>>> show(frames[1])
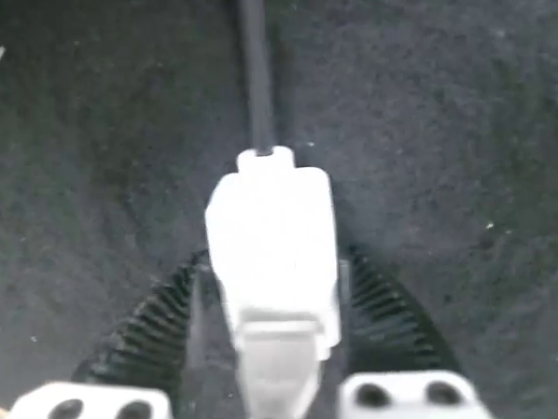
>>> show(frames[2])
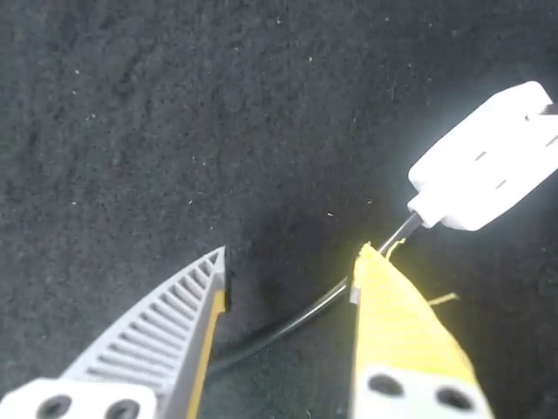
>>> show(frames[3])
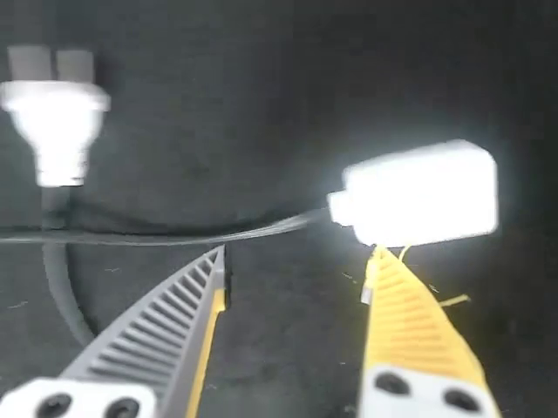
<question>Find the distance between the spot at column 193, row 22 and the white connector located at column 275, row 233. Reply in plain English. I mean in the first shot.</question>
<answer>52 mm or so.</answer>
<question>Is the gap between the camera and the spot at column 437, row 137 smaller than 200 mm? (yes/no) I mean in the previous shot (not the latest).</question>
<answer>yes</answer>
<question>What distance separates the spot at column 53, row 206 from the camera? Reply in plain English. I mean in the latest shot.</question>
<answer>164 mm from the camera.</answer>
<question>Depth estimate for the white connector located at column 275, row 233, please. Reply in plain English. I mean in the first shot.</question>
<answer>It's roughly 103 mm from the lens.</answer>
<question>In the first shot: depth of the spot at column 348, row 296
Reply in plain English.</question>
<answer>Around 107 mm.</answer>
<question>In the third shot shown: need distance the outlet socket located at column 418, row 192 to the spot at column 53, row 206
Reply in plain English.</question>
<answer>I get 143 mm.</answer>
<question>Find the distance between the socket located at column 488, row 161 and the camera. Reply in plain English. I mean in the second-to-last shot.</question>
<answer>The depth is 130 mm.</answer>
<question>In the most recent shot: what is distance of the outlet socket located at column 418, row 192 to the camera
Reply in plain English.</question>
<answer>It's 138 mm away.</answer>
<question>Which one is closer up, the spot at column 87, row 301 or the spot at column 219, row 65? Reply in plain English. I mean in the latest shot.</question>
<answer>Going with the spot at column 219, row 65.</answer>
